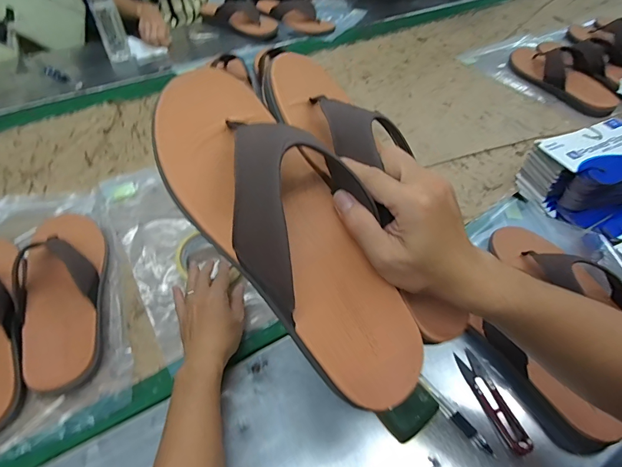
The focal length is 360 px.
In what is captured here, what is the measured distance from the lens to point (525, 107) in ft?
2.851

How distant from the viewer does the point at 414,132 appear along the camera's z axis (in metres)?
0.794

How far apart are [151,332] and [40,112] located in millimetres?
681

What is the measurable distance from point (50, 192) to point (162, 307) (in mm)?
323

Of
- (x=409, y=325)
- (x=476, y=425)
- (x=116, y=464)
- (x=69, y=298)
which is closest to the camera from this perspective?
(x=409, y=325)

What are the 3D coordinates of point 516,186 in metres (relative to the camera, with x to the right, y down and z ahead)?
(0.377, -0.086, 0.675)

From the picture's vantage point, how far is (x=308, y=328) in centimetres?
24.8

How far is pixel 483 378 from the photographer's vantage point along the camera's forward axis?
0.454 meters

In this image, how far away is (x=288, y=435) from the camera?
403 mm

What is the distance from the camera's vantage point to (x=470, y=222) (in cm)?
62.7

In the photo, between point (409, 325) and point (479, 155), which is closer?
point (409, 325)

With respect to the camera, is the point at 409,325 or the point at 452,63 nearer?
the point at 409,325

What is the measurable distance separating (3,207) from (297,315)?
1.853 feet

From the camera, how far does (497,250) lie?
1.840 ft

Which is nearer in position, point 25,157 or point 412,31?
point 25,157

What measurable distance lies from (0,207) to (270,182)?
56.1 centimetres

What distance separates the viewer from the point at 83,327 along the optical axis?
1.491 ft

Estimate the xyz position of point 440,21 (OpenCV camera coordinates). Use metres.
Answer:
(0.424, -0.697, 1.201)

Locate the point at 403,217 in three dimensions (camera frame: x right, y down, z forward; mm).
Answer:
(62, -11, 247)

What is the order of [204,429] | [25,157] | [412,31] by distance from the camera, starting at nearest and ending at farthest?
[204,429] → [25,157] → [412,31]

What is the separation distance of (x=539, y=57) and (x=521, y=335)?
3.189 feet

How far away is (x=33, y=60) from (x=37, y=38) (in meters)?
0.086

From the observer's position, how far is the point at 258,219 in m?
0.222
